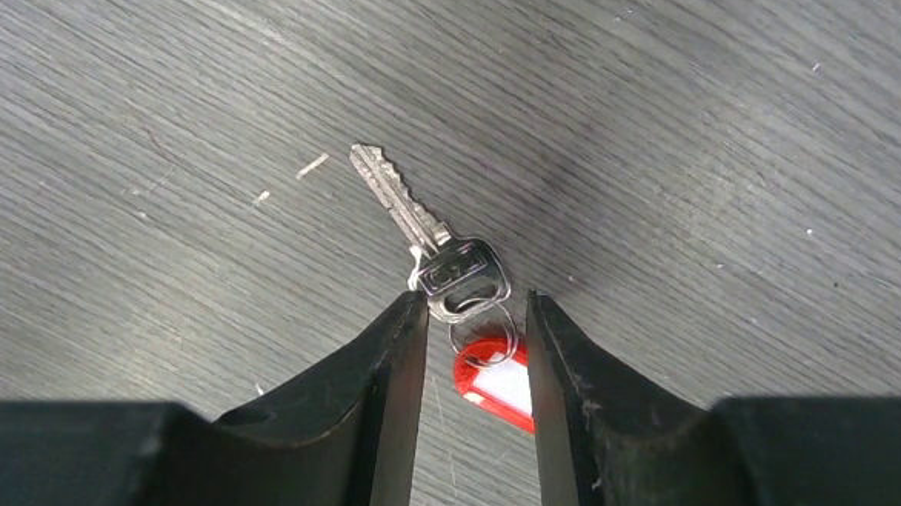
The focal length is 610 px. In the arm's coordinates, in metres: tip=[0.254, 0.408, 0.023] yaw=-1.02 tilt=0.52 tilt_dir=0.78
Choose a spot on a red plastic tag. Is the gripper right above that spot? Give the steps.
Red plastic tag: pixel (480, 352)
Spot straight below the gripper: (478, 296)
Gap right in the image ~ 0.000 m
Gap up in the image ~ -0.017 m
Image right, in the arm's axes = (cos(yaw), sin(yaw)) = (cos(-1.02), sin(-1.02)) = (0.523, -0.852)
Image up, in the arm's axes = (-sin(yaw), cos(yaw)) = (0.852, 0.523)
Move = gap right * image right + gap up * image up = 0.000 * (0.523, -0.852) + (-0.017) * (0.852, 0.523) = (-0.014, -0.009) m
New position = tip + move = (0.254, 0.408) + (-0.014, -0.009) = (0.240, 0.399) m
Distance to move = sqrt((-0.014)**2 + (-0.009)**2) = 0.017 m
Lined up (within 0.02 m)? 0.017 < 0.02, so yes
